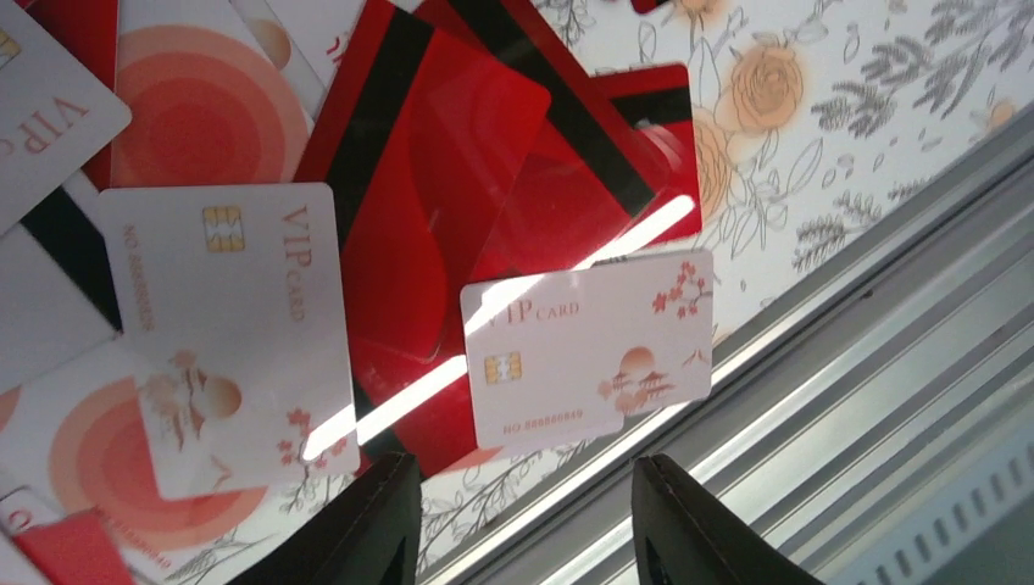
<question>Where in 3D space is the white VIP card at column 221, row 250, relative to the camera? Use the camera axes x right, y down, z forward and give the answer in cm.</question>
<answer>-7.7, -1.1, 13.6</answer>
